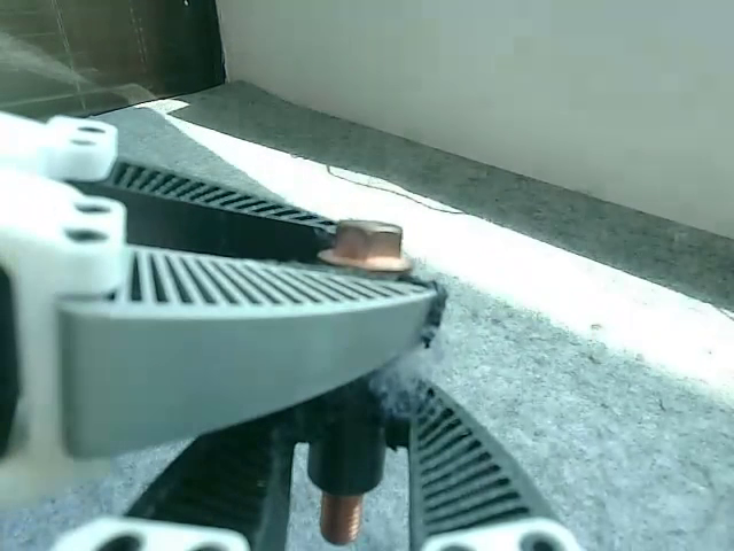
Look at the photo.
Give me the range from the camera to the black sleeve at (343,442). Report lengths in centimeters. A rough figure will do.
11
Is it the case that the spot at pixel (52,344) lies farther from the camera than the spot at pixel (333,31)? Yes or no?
No
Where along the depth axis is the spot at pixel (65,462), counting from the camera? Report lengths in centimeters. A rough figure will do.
7
